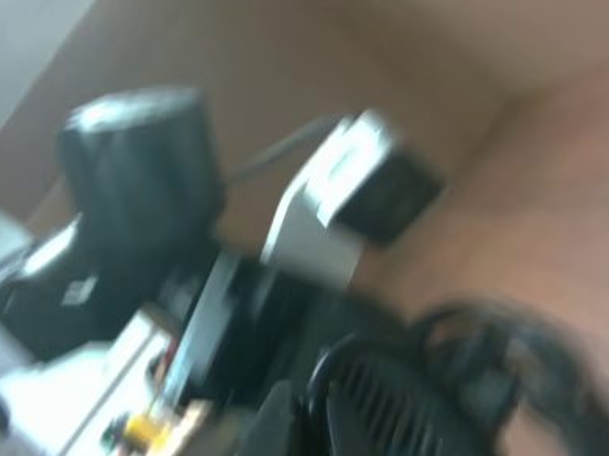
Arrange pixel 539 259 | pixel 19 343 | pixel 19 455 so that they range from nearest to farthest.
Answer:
pixel 19 343 → pixel 19 455 → pixel 539 259

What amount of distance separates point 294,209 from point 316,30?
0.842 meters

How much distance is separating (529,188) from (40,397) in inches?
100.02

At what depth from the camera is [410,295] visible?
80.5 cm

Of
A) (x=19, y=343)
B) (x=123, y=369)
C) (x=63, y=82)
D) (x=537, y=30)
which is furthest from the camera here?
(x=123, y=369)

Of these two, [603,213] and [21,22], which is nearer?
[603,213]

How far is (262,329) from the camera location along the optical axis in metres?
0.183

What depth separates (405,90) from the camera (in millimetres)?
970

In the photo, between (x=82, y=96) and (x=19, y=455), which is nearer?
(x=19, y=455)

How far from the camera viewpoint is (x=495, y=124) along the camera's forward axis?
959 millimetres

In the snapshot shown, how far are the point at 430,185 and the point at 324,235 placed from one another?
1.89 inches

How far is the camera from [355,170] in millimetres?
194

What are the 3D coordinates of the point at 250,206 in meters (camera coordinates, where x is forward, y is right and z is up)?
(0.957, -0.100, 0.042)

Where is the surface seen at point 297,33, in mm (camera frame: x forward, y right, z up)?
(958, -12, 370)

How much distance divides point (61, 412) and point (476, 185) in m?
2.399

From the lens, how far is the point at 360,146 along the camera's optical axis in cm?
19.7

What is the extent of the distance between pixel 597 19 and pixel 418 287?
0.451 m

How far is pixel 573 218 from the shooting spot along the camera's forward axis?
56.4 cm

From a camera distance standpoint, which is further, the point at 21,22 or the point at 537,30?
the point at 21,22

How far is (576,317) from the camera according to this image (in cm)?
46.7

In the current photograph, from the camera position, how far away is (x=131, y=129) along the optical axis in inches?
8.71

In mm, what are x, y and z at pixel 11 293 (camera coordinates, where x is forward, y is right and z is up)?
(269, -154, -35)

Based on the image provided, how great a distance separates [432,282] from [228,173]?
0.429m
